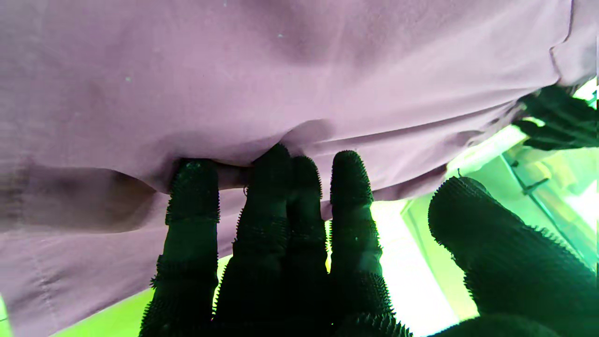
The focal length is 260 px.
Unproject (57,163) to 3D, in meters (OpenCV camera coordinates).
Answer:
(-0.075, -0.003, 0.080)

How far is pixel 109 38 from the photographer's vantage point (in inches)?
2.50

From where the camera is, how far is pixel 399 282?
56.2 centimetres

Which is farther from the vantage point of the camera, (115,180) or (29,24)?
(115,180)

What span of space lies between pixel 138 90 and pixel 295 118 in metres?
0.063

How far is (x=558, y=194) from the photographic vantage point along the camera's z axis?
136.3cm

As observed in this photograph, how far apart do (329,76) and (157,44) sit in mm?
66

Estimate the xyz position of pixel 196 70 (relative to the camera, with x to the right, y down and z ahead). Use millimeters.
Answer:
(-31, -31, 80)

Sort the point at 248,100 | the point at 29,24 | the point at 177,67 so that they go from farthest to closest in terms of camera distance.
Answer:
the point at 248,100, the point at 177,67, the point at 29,24

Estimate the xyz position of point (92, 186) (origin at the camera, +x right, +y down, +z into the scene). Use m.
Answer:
(-0.076, 0.006, 0.095)

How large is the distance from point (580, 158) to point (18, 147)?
7.938 ft

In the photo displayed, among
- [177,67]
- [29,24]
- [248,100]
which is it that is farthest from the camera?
[248,100]

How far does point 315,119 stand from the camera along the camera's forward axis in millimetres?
127

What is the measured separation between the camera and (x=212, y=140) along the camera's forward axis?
10.2cm

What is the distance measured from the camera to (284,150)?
12.5 cm

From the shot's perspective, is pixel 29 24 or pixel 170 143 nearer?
pixel 29 24

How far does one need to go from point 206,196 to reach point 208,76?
0.043 metres

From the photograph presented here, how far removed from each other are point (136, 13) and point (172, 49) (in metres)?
0.012

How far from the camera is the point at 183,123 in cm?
9.0

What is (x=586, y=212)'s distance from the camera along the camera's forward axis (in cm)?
134.5

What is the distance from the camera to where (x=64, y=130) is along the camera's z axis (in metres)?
0.074

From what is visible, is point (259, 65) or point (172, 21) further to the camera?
point (259, 65)

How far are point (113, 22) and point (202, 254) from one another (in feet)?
0.232
